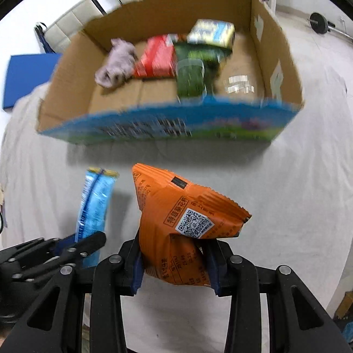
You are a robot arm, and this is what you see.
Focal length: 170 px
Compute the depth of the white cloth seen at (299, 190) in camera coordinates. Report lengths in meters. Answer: The white cloth seen at (299, 190) appears at a camera distance of 0.174 meters.
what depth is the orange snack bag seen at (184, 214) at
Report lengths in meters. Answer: In camera coordinates, the orange snack bag seen at (184, 214) has a depth of 0.076 meters.
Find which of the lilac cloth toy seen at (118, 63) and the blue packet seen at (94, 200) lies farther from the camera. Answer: Comparing the lilac cloth toy seen at (118, 63) with the blue packet seen at (94, 200), the object at greater depth is the lilac cloth toy.
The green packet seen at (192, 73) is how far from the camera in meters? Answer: From the lens, the green packet seen at (192, 73) is about 0.165 meters away.
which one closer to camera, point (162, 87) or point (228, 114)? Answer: Looking at point (162, 87) and point (228, 114), what sits nearer the lens is point (228, 114).
